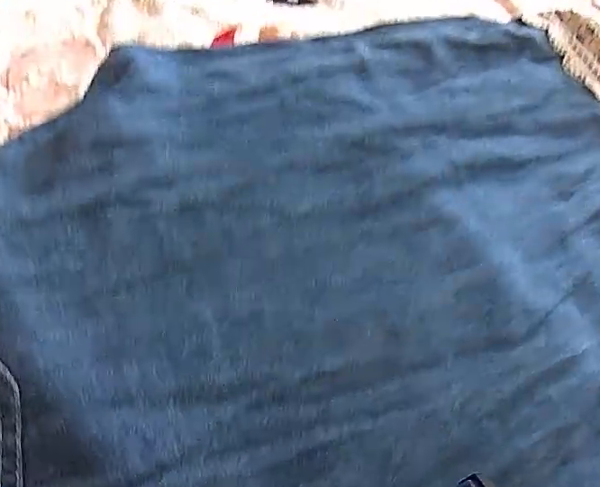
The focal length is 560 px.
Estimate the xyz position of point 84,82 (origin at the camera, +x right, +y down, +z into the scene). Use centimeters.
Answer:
(-9.5, -7.6, 23.4)

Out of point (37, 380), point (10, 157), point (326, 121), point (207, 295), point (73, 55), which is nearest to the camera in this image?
point (37, 380)

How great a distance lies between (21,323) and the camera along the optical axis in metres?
0.13

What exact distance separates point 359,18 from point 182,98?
15.1 centimetres

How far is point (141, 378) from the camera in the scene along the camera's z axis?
0.434 feet

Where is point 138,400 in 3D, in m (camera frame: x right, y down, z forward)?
(-0.040, 0.038, 0.129)

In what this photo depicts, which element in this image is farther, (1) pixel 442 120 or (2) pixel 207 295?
(1) pixel 442 120

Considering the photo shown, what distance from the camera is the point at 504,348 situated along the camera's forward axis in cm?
15.4

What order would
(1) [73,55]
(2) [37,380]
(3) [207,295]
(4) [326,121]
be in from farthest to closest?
(1) [73,55]
(4) [326,121]
(3) [207,295]
(2) [37,380]

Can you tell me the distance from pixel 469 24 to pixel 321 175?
15.1cm

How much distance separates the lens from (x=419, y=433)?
0.14m

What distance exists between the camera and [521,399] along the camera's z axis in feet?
0.48

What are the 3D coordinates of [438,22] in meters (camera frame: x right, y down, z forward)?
(0.073, -0.115, 0.266)

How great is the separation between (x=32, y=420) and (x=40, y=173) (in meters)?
0.08

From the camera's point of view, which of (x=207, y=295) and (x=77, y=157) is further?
(x=77, y=157)

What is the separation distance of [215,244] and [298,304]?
0.100ft

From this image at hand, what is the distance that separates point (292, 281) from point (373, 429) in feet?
0.16

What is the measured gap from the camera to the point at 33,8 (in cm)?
28.7

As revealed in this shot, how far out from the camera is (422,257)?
0.17 metres

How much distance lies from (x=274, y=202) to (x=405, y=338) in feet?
0.19

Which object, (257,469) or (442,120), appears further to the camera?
(442,120)

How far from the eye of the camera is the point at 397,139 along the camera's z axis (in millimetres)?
205

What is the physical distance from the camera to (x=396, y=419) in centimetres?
13.8
